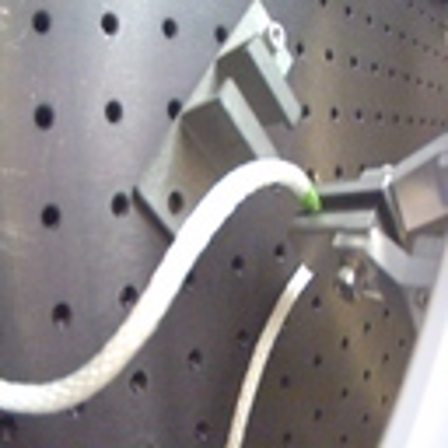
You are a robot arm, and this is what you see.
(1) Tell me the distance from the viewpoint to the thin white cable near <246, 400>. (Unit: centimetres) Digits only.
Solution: 15
